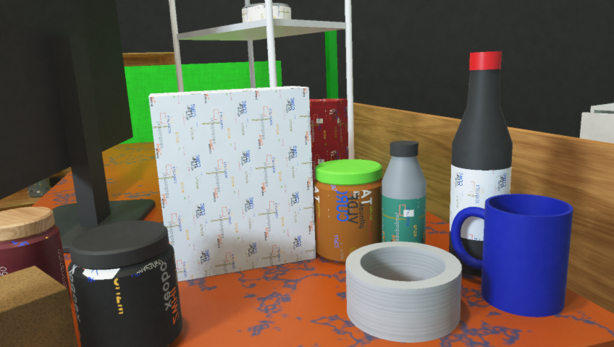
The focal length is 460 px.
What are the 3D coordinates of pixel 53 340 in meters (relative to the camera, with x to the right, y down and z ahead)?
(-0.197, 0.130, 0.355)

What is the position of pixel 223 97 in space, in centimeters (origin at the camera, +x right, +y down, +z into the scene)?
(-8.7, -8.0, 47.7)

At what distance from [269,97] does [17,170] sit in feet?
0.996

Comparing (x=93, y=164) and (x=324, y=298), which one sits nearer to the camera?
(x=324, y=298)

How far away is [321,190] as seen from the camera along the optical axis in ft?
1.703

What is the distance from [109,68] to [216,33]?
221mm

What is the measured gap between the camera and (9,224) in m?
0.405

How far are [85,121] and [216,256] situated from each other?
0.310 meters

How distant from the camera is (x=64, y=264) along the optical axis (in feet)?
1.483

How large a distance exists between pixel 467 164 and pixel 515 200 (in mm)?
58

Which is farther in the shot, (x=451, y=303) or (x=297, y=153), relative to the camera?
(x=297, y=153)

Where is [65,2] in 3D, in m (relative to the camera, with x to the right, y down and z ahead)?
(-0.354, -0.251, 0.671)

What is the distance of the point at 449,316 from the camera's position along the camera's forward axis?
38.1cm

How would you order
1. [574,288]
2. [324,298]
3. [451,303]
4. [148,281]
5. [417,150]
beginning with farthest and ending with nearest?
[574,288] → [417,150] → [324,298] → [451,303] → [148,281]

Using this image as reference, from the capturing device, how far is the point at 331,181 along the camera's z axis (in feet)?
1.671

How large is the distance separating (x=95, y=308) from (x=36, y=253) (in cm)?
11.6

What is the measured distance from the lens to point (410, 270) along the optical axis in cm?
45.3

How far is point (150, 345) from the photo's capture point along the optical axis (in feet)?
1.188

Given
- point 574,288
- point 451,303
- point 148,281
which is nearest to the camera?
point 148,281

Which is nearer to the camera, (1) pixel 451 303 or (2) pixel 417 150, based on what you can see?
(1) pixel 451 303

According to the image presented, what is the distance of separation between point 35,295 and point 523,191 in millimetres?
696

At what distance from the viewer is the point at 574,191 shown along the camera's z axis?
25.72 inches

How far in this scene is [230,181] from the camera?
49.7 centimetres
